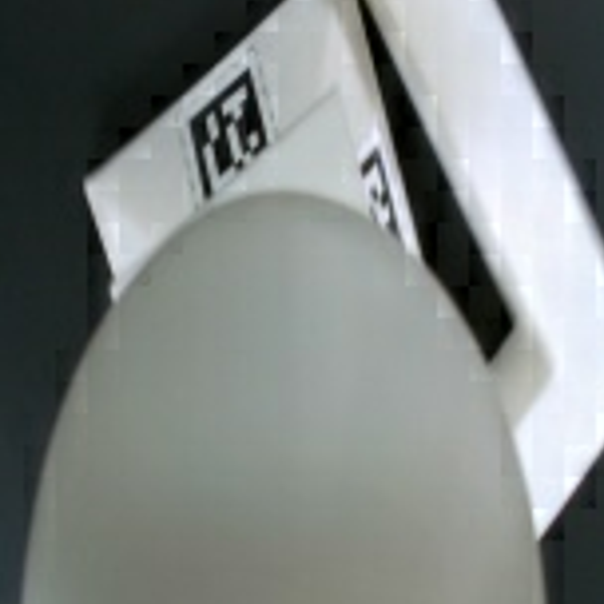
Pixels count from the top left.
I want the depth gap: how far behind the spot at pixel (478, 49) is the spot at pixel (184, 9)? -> approximately 1.0 inches
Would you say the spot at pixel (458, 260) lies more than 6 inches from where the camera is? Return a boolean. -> true
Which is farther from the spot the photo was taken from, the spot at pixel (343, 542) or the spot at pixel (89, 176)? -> the spot at pixel (89, 176)
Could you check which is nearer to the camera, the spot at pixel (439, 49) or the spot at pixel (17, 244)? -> the spot at pixel (439, 49)
